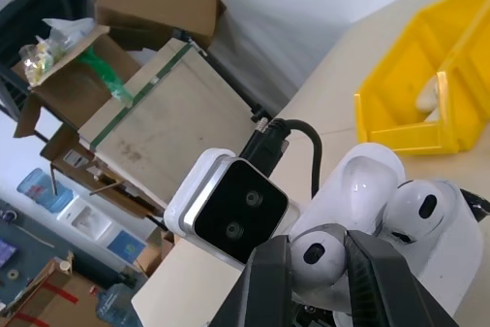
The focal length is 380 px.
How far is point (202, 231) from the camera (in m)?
0.170
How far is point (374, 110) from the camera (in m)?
0.391
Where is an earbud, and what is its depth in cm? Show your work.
Pixel: (414, 211)
Opposite edges: (395, 192), (432, 229)
Size in the image = √((432 − 395)² + (229 − 192)²) = 52 px
Physical size ≈ 1.9 cm
Distance = focal length × physical size / size in the image = 380 × 1.9 / 52 = 13.9 cm
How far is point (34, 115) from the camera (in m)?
1.081
